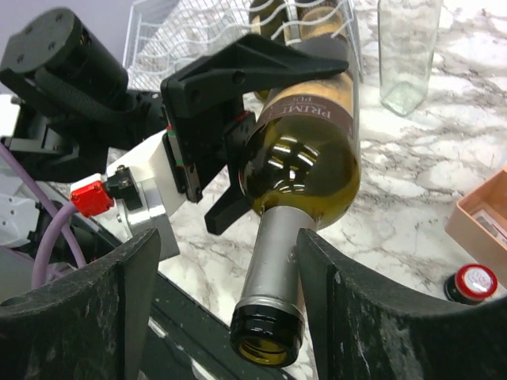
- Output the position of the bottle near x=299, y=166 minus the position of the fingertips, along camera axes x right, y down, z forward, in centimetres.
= (3.6, -3.2, 3.4)
